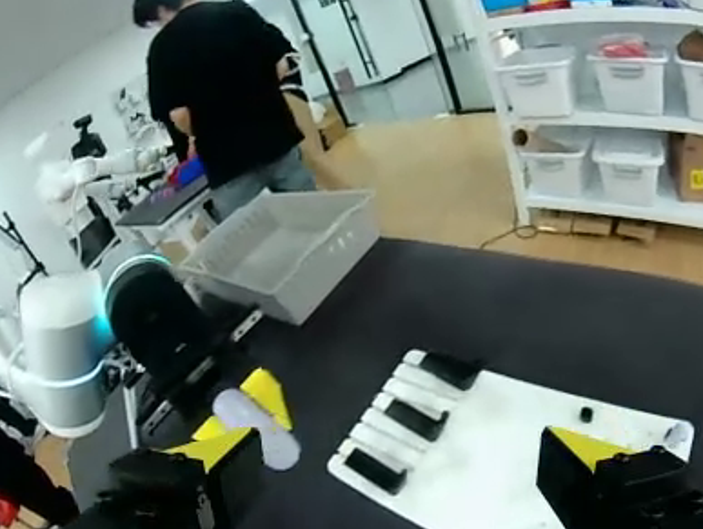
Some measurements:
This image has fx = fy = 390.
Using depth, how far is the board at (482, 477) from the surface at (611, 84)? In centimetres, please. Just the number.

139.1

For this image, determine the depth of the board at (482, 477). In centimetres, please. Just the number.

26.0

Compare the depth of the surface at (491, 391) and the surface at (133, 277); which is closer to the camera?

surface at (133, 277)

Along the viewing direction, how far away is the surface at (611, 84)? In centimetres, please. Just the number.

103.3

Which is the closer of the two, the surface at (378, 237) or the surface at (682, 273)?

surface at (378, 237)

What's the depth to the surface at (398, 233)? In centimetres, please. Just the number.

212.0

